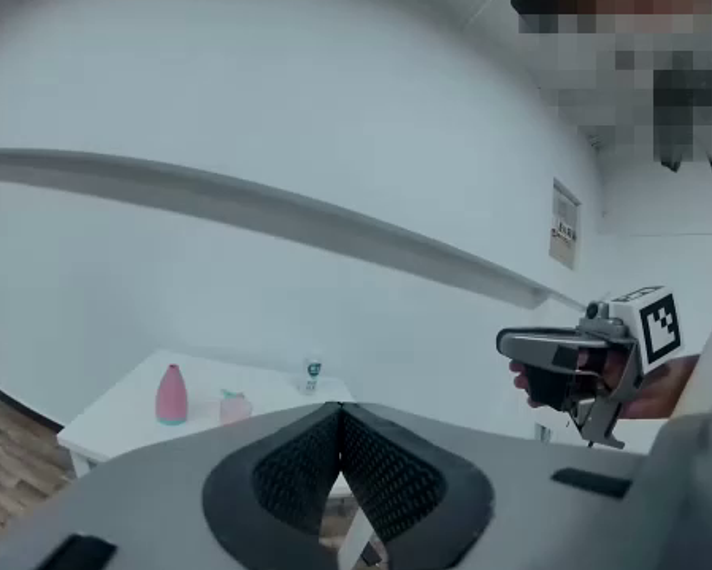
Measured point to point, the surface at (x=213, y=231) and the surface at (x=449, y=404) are 1564mm apart.
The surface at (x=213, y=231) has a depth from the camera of 902mm.
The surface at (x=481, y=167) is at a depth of 1116mm.
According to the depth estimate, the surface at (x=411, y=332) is 1210mm from the camera.
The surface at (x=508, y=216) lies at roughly 1185mm from the camera.
